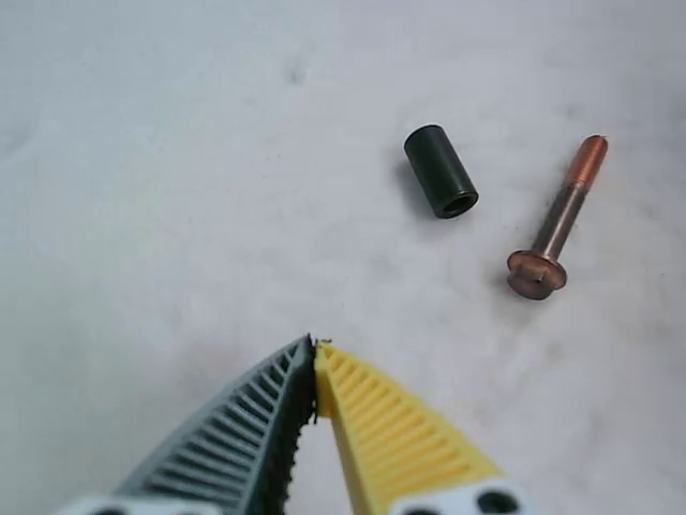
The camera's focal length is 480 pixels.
Q1. The loose black sleeve at (440, 173) length?
A1. My estimate is 3.8 centimetres.

Q2. Ignore everything else; how wide is the loose black sleeve at (440, 173)?
A2. Best guess: 1.8 centimetres.

Q3. Is it the table at (162, 161) or the copper bolt at (557, 220) that's farther from the camera?
A3. That would be the table.

